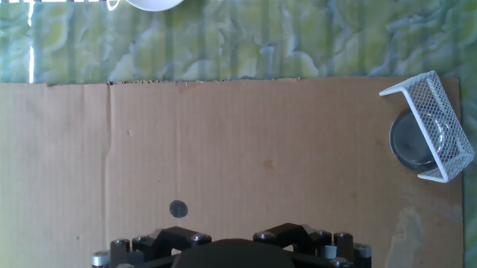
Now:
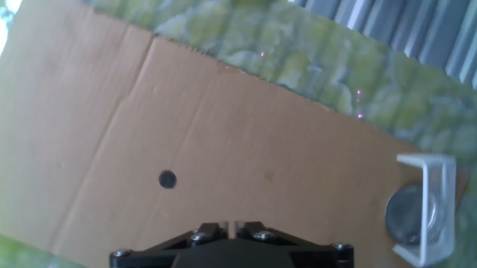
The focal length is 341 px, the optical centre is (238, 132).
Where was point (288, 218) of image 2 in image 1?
[305, 195]
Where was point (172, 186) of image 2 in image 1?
[185, 213]
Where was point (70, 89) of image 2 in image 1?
[56, 166]
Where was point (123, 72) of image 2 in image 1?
[96, 129]
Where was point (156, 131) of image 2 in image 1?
[148, 169]
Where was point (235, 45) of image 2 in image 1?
[186, 61]
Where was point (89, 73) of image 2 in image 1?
[67, 143]
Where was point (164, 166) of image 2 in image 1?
[170, 198]
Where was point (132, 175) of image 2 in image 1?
[144, 218]
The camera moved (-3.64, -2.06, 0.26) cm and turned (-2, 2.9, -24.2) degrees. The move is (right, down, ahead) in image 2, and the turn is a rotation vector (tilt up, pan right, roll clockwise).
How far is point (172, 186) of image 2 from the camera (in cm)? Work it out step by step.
In image 1: (185, 213)
Lens distortion: small
Without the rotation = (185, 213) rotated by (2, -2.9, 24.2) degrees = (142, 169)
Disparity in x = 142 - 172 = -30 px
Pixels from centre = 142 - 238 = -96 px
Depth = (focal length * move right - pixels from centre * move ahead) / disparity = (341 * (-3.64) - (-96) * 0.26) / (-30) = (-1241.24 - (-24.96)) / (-30) = -1216.28 / (-30) = 40.5 cm
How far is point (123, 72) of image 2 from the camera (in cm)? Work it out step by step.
In image 1: (96, 129)
Lens distortion: small
Without the rotation = (96, 129) rotated by (2, -2.9, 24.2) degrees = (92, 54)
Disparity in x = 92 - 123 = -31 px
Pixels from centre = 92 - 238 = -146 px
Depth = (focal length * move right - pixels from centre * move ahead) / disparity = (341 * (-3.64) - (-146) * 0.26) / (-31) = (-1241.24 - (-37.96)) / (-31) = -1203.28 / (-31) = 38.8 cm
